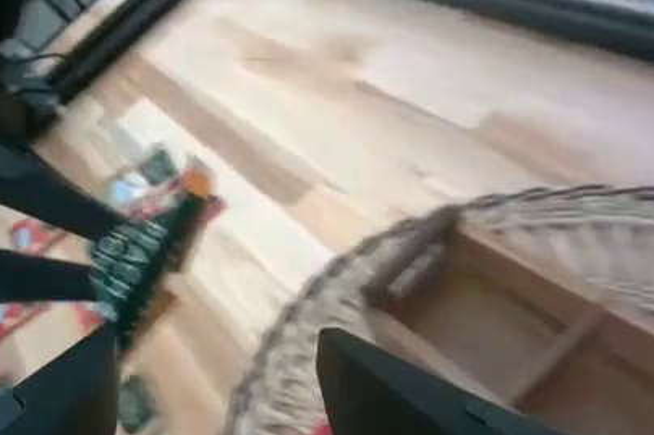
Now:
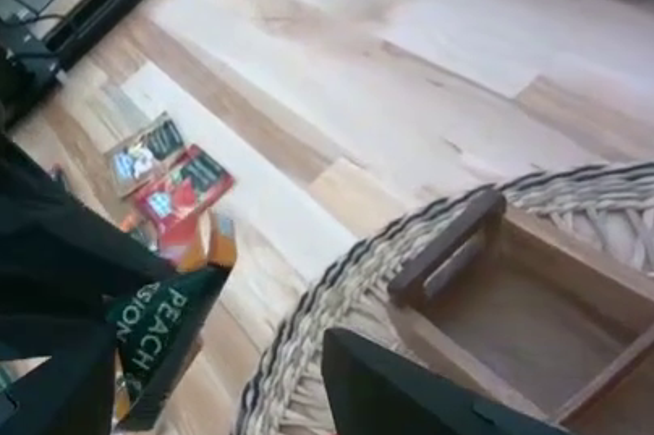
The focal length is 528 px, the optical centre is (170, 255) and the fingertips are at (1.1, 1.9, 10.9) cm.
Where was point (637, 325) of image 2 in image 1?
[568, 319]
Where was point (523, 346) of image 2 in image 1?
[481, 344]
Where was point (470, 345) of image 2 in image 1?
[435, 341]
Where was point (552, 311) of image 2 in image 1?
[505, 313]
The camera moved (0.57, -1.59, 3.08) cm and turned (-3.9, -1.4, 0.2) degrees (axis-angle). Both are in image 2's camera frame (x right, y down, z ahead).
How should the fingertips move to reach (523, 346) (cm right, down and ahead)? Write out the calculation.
Same point in image 1: (481, 344)
Lens distortion: small
Without the rotation = (481, 344) rotated by (3.9, 1.4, -0.2) degrees = (496, 307)
Disparity in y = 307 - 346 = -39 px
Pixels from centre = 307 - 255 = 52 px
Depth = (focal length * move down - pixels from centre * move ahead) / disparity = (528 * (-1.59) - 52 * 3.08) / (-39) = (-839.52 - 160.16) / (-39) = -999.68 / (-39) = 25.6 cm
Right of the camera ~ 17.3 cm
Down from the camera ~ 4.5 cm
From the fingertips = (right, down, depth) - fingertips = (17.3, 4.5, 25.6) - (1.1, 1.9, 10.9) = (16.2, 2.6, 14.7) cm
Between the fingers? no
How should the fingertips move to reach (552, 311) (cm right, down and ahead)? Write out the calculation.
Same point in image 1: (505, 313)
Lens distortion: small
Without the rotation = (505, 313) rotated by (3.9, 1.4, -0.2) degrees = (522, 276)
Disparity in y = 276 - 311 = -35 px
Pixels from centre = 276 - 255 = 21 px
Depth = (focal length * move down - pixels from centre * move ahead) / disparity = (528 * (-1.59) - 21 * 3.08) / (-35) = (-839.52 - 64.68) / (-35) = -904.2 / (-35) = 25.8 cm
Right of the camera ~ 18.9 cm
Down from the camera ~ 2.8 cm
From the fingertips = (right, down, depth) - fingertips = (18.9, 2.8, 25.8) - (1.1, 1.9, 10.9) = (17.8, 0.9, 14.9) cm
Between the fingers? no
